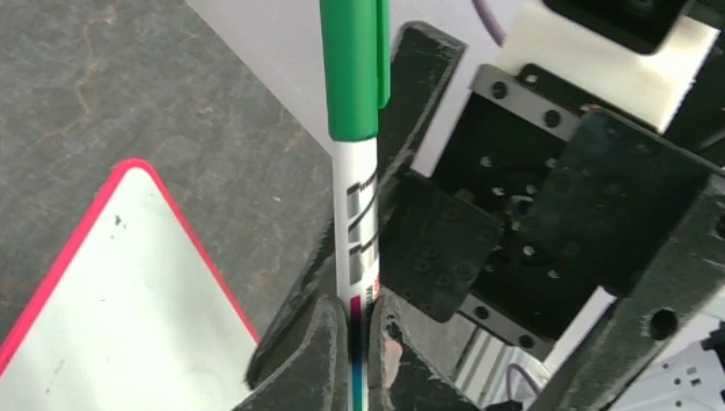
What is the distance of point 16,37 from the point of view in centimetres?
65.9

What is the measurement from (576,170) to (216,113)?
2.165 feet

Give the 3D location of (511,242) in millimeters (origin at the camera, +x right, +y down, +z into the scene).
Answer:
(54, 13, 210)

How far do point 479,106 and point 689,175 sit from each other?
2.84 inches

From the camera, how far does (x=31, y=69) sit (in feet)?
2.116

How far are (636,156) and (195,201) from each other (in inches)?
22.54

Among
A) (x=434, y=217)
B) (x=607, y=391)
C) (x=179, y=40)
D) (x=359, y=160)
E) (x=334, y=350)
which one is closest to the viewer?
(x=334, y=350)

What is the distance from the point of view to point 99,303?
34.1 cm

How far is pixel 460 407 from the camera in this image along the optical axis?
0.079 m

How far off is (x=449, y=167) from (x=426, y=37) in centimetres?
5.1

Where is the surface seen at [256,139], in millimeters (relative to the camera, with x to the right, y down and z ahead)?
(-143, -89, 801)

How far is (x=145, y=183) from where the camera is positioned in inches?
15.56

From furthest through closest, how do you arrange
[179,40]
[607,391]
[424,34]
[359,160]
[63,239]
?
[179,40], [63,239], [424,34], [607,391], [359,160]

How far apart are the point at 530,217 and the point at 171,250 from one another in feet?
0.964

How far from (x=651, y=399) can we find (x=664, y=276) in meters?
0.397

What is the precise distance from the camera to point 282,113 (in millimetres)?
867

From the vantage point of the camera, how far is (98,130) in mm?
652

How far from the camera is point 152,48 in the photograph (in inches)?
30.58

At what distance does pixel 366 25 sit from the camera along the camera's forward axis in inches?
4.74

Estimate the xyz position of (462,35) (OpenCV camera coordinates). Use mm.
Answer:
(128, -216, 760)

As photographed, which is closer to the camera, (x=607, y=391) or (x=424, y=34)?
(x=607, y=391)

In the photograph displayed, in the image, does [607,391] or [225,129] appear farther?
[225,129]
